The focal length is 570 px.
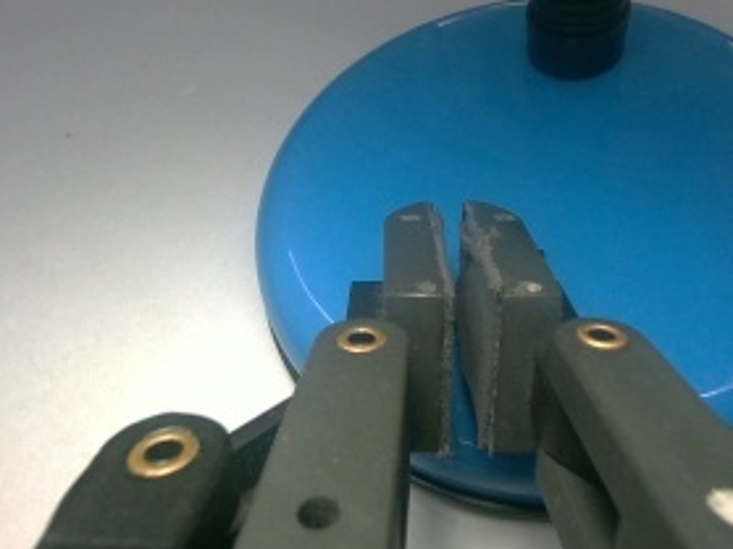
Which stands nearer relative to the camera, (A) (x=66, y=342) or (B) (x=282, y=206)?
(B) (x=282, y=206)

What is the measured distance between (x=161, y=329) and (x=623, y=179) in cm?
11.8

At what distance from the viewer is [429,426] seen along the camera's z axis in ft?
0.259

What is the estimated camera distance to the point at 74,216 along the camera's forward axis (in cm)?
18.1

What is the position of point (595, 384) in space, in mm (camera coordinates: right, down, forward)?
(26, 12, 63)

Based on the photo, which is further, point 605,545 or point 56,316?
point 56,316

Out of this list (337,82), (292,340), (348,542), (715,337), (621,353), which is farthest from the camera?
(337,82)

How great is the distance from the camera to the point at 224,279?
0.514ft

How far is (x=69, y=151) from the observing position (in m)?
0.199

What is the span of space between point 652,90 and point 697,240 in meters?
0.043

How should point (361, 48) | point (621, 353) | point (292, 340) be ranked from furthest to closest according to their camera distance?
point (361, 48) > point (292, 340) > point (621, 353)

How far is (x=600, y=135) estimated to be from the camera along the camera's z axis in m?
0.126

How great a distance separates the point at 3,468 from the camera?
0.459 ft

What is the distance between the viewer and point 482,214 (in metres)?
0.095

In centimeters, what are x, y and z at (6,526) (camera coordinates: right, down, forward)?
(-7.9, 5.5, 13.2)

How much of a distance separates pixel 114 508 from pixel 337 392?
2.4 centimetres

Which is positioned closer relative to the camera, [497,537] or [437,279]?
[437,279]

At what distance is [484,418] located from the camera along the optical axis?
0.081 meters

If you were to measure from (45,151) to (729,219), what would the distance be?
207 millimetres

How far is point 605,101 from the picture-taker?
0.429 feet

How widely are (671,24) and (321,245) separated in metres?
0.106

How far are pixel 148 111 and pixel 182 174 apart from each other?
0.037 metres

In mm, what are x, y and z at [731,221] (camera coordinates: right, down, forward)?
(74, -11, 109)
